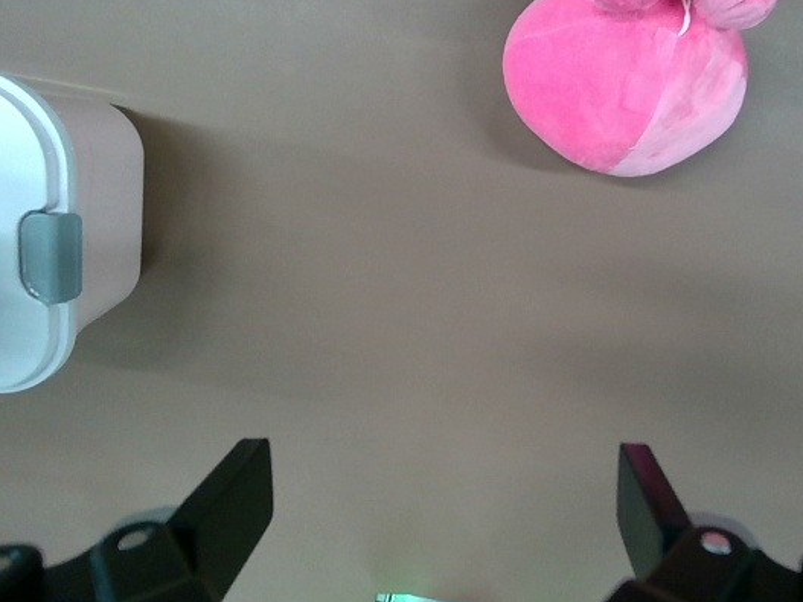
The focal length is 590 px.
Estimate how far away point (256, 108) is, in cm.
53.5
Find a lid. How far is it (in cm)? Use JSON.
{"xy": [40, 226], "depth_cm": 40.8}
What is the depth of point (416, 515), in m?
0.634
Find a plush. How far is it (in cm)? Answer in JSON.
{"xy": [627, 58], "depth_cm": 38.0}
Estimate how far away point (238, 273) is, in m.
0.573
